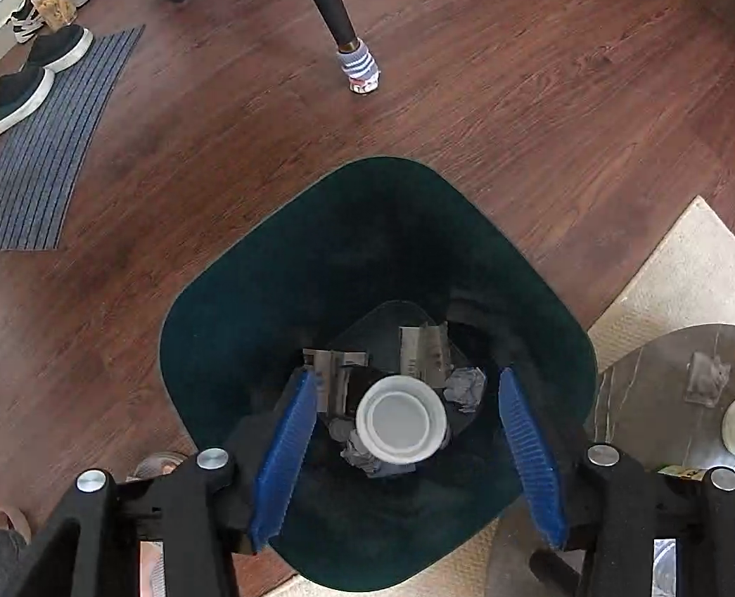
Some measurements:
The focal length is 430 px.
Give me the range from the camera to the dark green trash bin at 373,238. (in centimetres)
36.9

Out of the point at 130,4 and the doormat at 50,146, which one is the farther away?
point at 130,4

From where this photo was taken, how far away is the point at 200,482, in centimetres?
7.1

